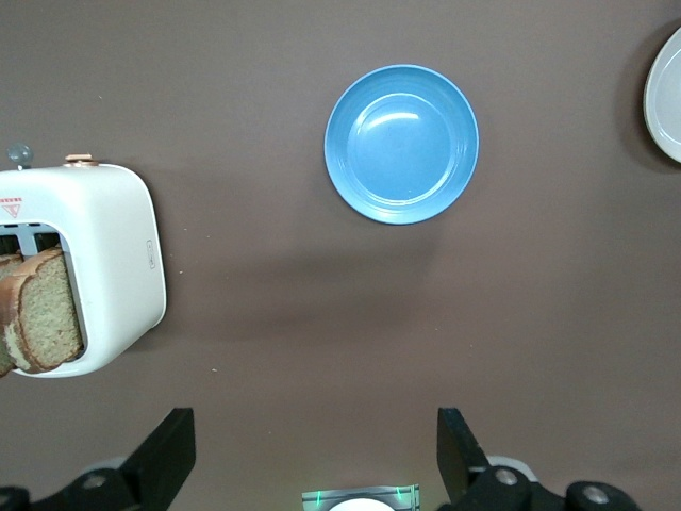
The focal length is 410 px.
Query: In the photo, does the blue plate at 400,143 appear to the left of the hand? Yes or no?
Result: no
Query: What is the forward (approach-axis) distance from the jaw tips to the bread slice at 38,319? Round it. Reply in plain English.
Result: 0.21 metres.
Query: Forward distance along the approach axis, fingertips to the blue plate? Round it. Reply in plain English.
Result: 0.40 metres ahead.
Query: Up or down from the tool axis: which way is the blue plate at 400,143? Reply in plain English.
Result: Shift up.
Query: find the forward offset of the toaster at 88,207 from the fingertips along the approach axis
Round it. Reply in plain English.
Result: The toaster: 0.26 metres.
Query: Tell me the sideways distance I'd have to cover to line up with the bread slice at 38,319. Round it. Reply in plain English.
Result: Looks like 0.27 metres to the left.
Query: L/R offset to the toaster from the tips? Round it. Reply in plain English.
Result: Roughly 0.25 metres to the left.
